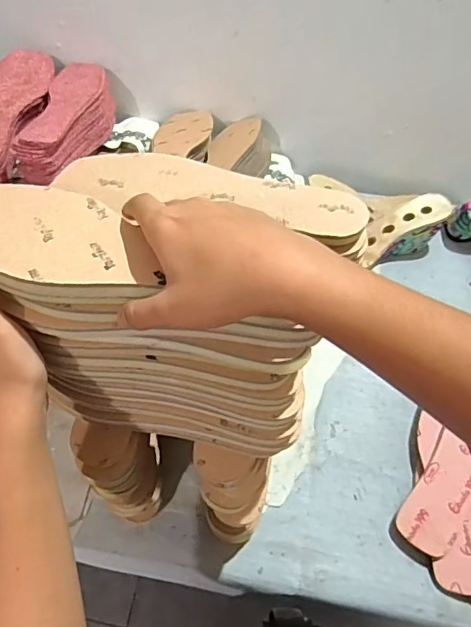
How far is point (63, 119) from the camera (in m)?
0.75
